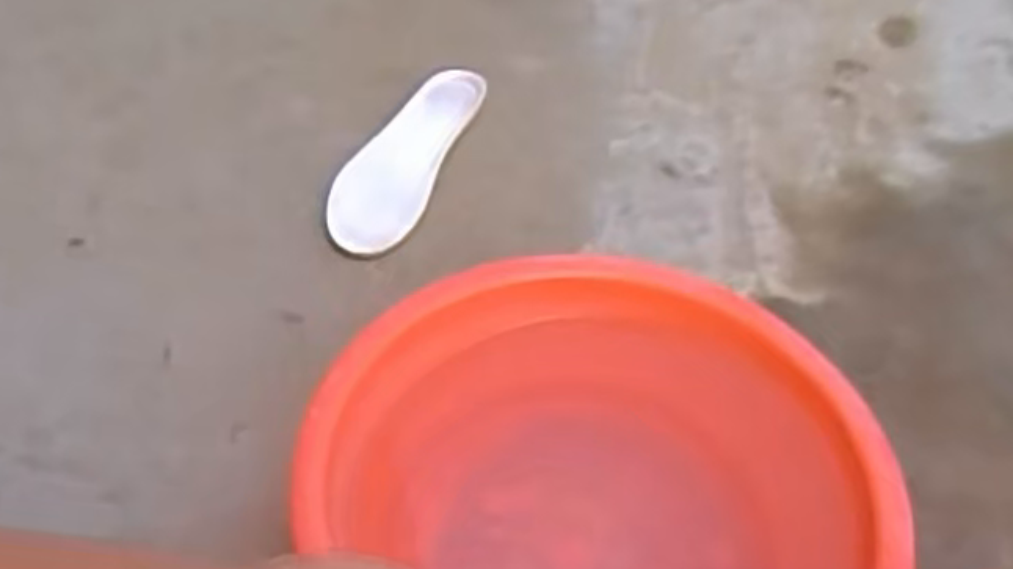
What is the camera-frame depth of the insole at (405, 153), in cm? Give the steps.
Edge pixels: (448, 69), (348, 257)
Actual span parallel to the image plane ≈ 18.7 cm
Apparent span = √((448 − 348)² + (257 − 69)²) = 213 px
Focal length ≈ 1130 px
Depth = focal length × actual span ÷ apparent span = 1130 × 18.7 ÷ 213 = 99.2 cm
